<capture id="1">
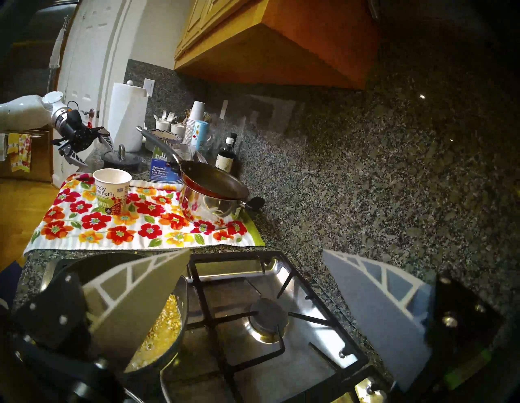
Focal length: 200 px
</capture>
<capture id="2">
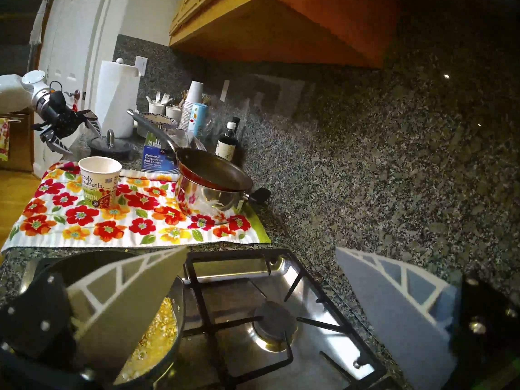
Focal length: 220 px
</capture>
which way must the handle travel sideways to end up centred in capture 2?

right

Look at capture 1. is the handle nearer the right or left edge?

left

